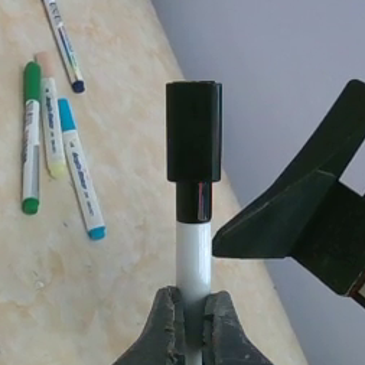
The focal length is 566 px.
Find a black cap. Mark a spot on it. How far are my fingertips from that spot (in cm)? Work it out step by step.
Where the fingertips would meet: pixel (198, 304), depth: about 14.9 cm
Black cap: pixel (195, 134), depth: about 13.0 cm
Forward = object depth - fingertip depth = 13.0 - 14.9 = -1.9 cm
Right of the fingertips: about -0.1 cm
Down from the fingertips: about -4.1 cm
Straight-line distance = sqrt(forward^2 + right^2 + down^2) = sqrt((-1.9)^2 + (-0.1)^2 + (-4.1)^2) = 4.5 cm
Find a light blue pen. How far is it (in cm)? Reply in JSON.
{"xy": [75, 166], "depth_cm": 43.7}
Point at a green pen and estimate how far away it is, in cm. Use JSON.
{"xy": [31, 137], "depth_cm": 39.8}
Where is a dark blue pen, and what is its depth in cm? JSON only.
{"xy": [55, 25], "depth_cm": 51.1}
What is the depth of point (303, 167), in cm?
27.7
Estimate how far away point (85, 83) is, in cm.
52.8
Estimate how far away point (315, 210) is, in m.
0.298
